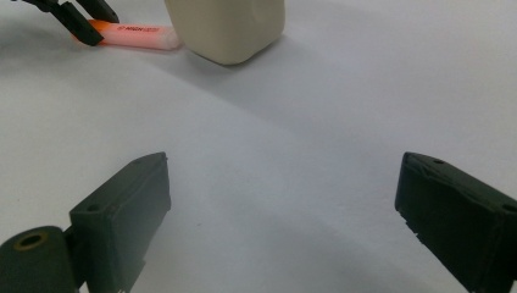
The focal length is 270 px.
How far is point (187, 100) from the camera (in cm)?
20.3
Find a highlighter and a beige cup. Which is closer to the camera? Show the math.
Highlighter: pixel (151, 37), depth ~ 24.1 cm
Beige cup: pixel (227, 28), depth ~ 19.2 cm
Compare the depths: 19.2 < 24.1
Answer: beige cup
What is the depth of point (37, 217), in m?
0.15
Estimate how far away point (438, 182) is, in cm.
7.5
